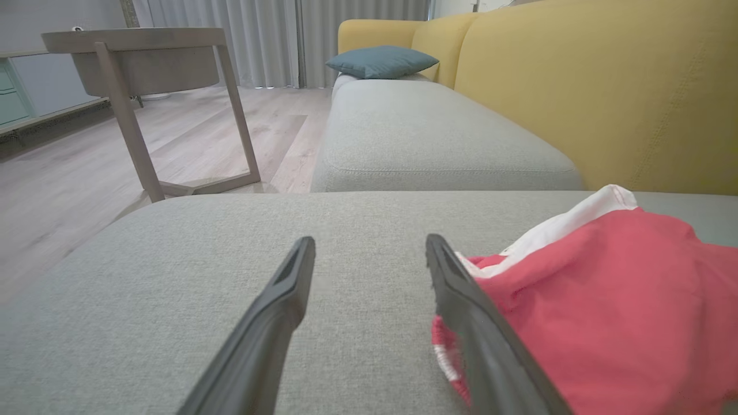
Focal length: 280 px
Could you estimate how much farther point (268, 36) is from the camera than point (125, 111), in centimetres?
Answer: 238.8
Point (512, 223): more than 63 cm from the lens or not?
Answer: nope
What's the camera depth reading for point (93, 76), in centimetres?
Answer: 67.8
